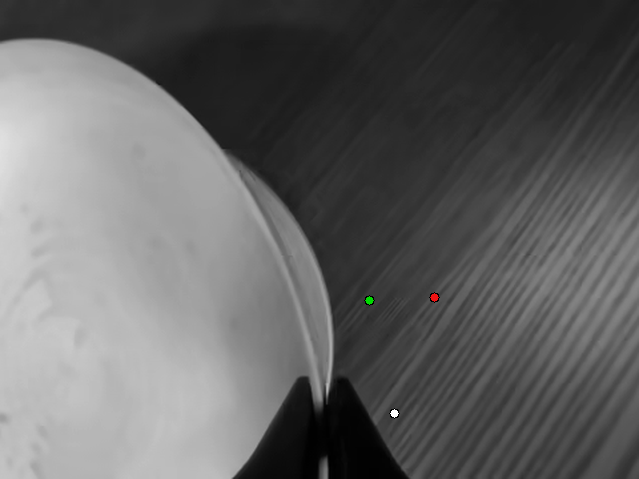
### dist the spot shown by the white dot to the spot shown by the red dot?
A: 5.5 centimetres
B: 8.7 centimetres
A

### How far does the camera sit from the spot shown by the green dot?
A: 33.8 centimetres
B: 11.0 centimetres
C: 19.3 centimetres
C

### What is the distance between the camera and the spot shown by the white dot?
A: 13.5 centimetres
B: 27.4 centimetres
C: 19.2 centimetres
C

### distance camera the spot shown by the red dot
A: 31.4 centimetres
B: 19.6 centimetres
B

